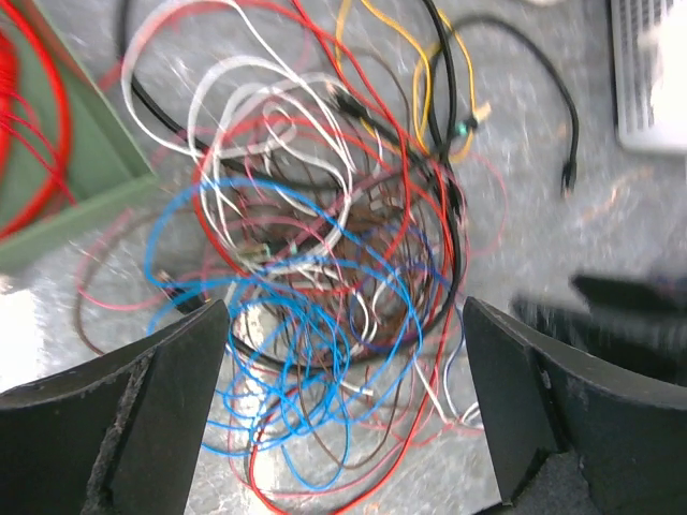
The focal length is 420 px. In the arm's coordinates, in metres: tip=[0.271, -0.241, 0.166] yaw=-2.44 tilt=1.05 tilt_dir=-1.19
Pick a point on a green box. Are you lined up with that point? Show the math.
Green box: pixel (111, 177)
Going straight down, the gripper lands at: (242, 305)
Error right in the picture: about -0.080 m
Error up in the picture: about 0.077 m
Picture right, in the arm's axes = (cos(yaw), sin(yaw)) = (cos(-2.44), sin(-2.44)) = (-0.764, -0.645)
Picture up, in the arm's axes = (-sin(yaw), cos(yaw)) = (0.645, -0.764)
Move = error right * picture right + error up * picture up = -0.080 * (-0.764, -0.645) + 0.077 * (0.645, -0.764) = (0.111, -0.007) m
Target = tip + move = (0.271, -0.241) + (0.111, -0.007) = (0.382, -0.248) m
Length of the move = sqrt(0.111^2 + (-0.007)^2) = 0.111 m
Lined up (within 0.02 m)? 0.111 >= 0.02, so no
